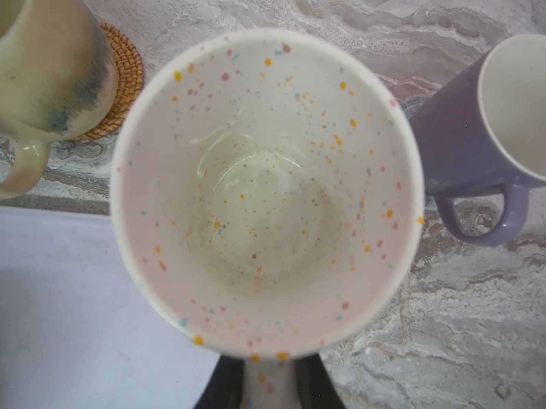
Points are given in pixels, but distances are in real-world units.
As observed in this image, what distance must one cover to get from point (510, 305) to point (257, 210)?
25.6 centimetres

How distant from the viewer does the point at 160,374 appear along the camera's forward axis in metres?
0.174

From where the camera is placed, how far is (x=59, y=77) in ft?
0.415

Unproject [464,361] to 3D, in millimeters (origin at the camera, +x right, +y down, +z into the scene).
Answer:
(167, 128, 207)

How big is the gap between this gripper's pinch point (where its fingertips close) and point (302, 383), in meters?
0.035

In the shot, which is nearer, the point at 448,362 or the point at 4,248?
the point at 4,248

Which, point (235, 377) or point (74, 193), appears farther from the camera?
point (74, 193)

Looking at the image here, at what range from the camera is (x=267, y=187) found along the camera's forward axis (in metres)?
0.146

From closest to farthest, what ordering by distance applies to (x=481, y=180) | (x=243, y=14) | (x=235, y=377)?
1. (x=235, y=377)
2. (x=481, y=180)
3. (x=243, y=14)

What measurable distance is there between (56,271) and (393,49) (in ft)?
1.193

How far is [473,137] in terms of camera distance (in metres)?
0.140

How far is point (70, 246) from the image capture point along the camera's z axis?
17.8cm

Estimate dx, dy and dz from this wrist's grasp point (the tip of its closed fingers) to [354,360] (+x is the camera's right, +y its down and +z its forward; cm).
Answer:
(6.9, 7.3, 10.0)

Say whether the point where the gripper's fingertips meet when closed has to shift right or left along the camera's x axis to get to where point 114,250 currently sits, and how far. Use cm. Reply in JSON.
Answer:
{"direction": "left", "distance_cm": 12.6}

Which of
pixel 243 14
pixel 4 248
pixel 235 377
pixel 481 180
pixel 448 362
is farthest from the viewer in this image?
pixel 243 14

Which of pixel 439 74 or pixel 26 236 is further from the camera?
pixel 439 74

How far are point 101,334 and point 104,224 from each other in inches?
3.06

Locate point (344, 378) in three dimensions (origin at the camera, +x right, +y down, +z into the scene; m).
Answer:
(0.058, 0.134, 0.193)

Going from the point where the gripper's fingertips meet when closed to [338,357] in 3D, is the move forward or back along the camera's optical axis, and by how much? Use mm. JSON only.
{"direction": "forward", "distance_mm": 99}

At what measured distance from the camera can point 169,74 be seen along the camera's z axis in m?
0.064

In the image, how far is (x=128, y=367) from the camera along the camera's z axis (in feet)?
0.565

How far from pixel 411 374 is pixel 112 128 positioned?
12.64 inches

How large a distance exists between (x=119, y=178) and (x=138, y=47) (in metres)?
0.213

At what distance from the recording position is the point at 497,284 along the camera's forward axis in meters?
0.220

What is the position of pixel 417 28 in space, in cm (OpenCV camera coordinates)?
(15.7, -17.8, 24.9)

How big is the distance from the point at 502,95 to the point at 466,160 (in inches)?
3.04

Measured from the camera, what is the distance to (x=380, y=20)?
24.6cm
